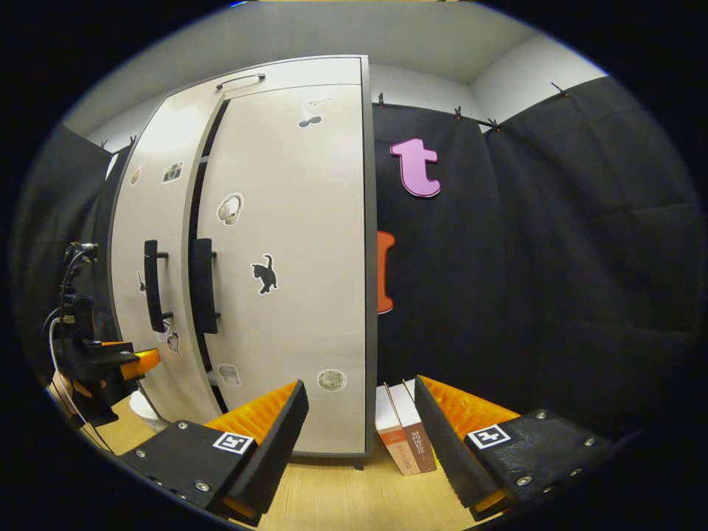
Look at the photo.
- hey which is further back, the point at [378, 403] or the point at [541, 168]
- the point at [541, 168]
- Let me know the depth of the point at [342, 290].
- 30.5 cm
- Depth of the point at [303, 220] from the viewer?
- 29.8 cm
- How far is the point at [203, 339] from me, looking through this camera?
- 27.8 cm
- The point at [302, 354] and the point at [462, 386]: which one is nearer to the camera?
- the point at [302, 354]
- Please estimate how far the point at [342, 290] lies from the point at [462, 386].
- 89.2 cm
